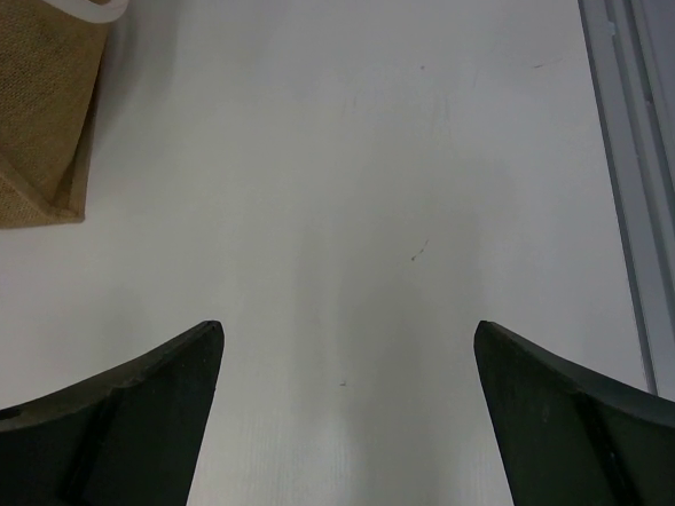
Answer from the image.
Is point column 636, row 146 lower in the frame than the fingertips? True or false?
false
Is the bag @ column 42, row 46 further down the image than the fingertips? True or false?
false
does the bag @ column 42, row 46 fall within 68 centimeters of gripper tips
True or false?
true
